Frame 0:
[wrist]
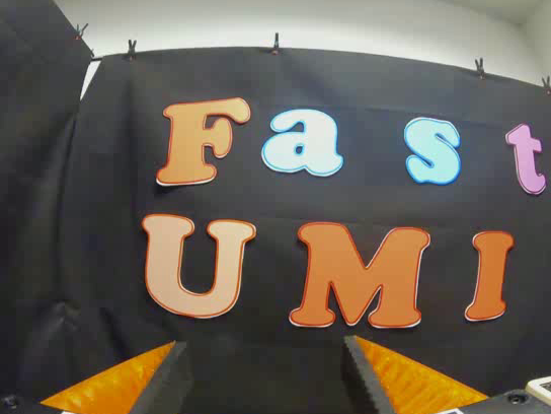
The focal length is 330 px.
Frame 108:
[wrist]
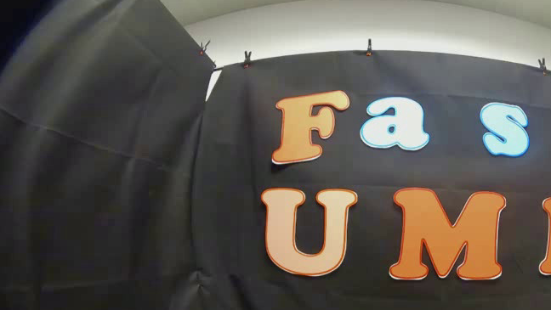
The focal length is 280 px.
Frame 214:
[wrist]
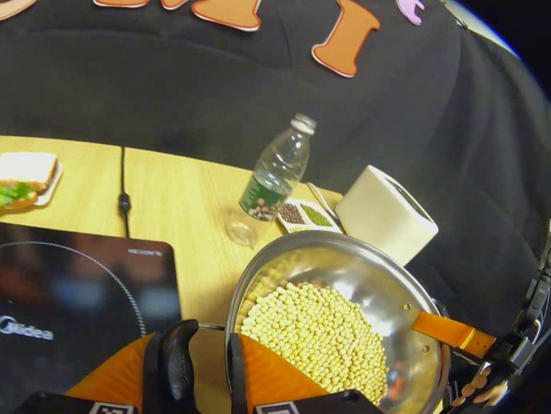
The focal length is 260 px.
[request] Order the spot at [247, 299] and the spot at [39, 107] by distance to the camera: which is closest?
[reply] the spot at [247, 299]
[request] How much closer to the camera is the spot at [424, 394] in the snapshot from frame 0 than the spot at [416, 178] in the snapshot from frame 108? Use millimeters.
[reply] 605 mm
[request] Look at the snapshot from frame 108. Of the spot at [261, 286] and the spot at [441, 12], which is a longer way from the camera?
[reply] the spot at [441, 12]
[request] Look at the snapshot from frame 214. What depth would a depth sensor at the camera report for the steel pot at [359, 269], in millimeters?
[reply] 296 mm
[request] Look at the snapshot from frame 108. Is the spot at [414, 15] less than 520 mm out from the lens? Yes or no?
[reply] no
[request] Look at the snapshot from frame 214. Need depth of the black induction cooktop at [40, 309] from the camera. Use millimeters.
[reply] 125 mm
